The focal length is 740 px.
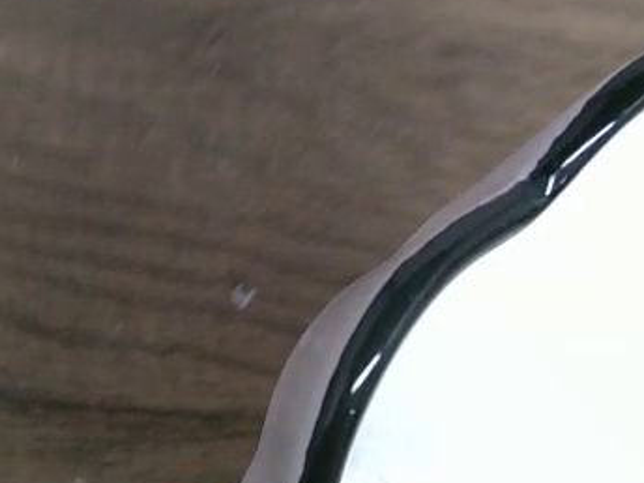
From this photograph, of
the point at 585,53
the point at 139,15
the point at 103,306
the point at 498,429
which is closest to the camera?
the point at 498,429

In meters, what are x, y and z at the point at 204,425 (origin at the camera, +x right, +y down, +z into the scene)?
(-0.030, 0.047, 0.182)

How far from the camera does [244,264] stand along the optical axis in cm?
19.6

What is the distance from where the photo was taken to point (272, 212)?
203 mm

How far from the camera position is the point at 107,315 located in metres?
0.179

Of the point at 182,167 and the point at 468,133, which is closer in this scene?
the point at 182,167

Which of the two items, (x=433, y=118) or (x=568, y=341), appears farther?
(x=433, y=118)

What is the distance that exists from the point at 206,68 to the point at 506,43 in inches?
4.00

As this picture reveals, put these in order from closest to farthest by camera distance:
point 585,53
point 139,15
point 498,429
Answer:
point 498,429, point 139,15, point 585,53

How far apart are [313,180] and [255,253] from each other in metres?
0.028

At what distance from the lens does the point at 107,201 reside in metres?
0.186

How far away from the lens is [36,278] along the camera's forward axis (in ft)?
0.573

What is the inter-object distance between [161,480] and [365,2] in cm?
15.2

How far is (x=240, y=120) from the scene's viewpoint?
205 mm

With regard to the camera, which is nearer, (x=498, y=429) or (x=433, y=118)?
(x=498, y=429)

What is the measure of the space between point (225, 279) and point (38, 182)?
54mm

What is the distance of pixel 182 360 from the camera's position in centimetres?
18.4

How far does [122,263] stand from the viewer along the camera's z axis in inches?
7.23

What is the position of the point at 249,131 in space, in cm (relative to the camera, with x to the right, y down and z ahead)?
(-2.0, -3.0, 20.6)

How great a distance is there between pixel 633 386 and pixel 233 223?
4.31 inches

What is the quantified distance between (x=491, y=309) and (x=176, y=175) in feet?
0.356

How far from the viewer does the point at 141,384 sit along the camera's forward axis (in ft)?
0.586

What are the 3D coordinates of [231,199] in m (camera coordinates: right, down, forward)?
(-0.025, -0.011, 0.199)
